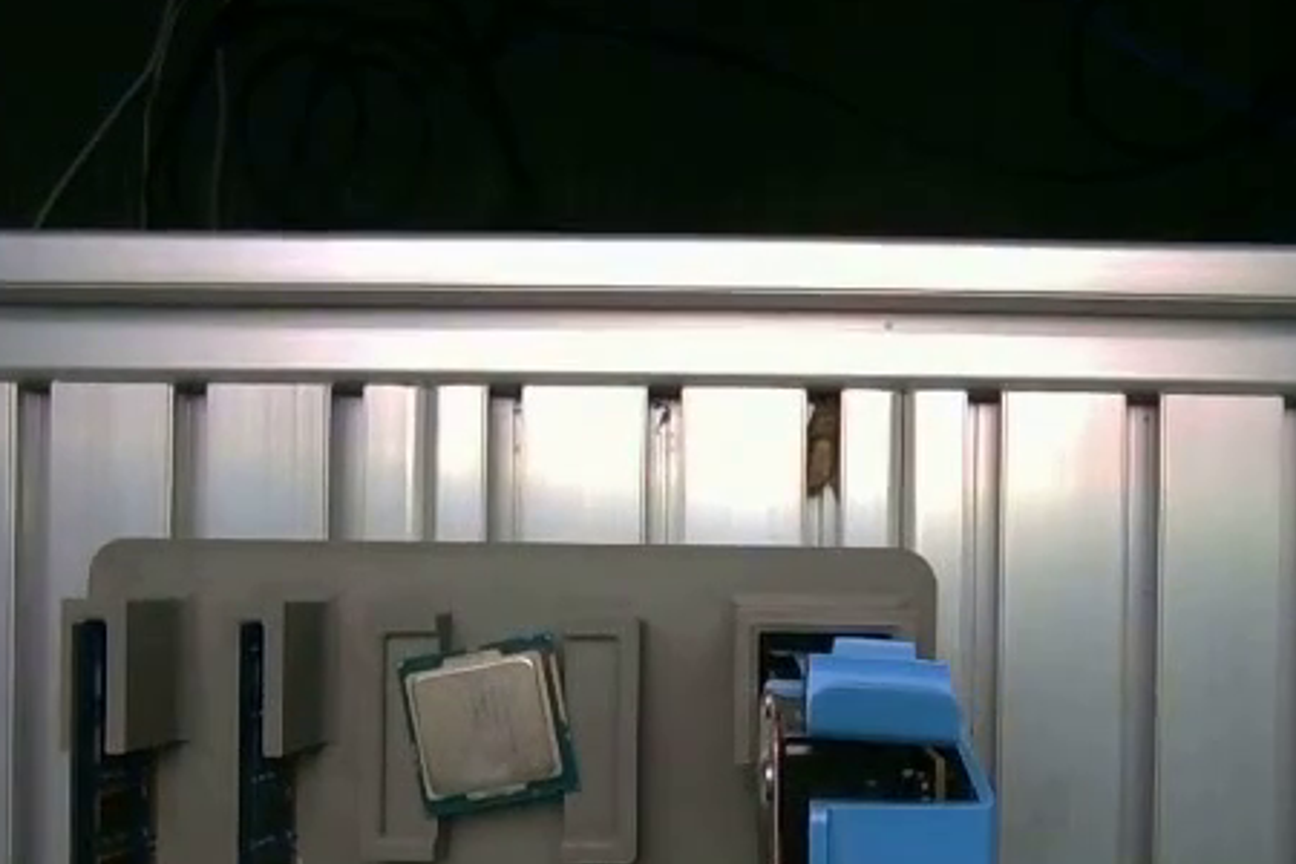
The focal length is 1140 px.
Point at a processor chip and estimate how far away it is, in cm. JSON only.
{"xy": [485, 709], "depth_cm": 26.4}
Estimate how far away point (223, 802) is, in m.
0.277
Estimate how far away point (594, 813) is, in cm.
26.8
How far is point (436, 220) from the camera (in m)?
1.092
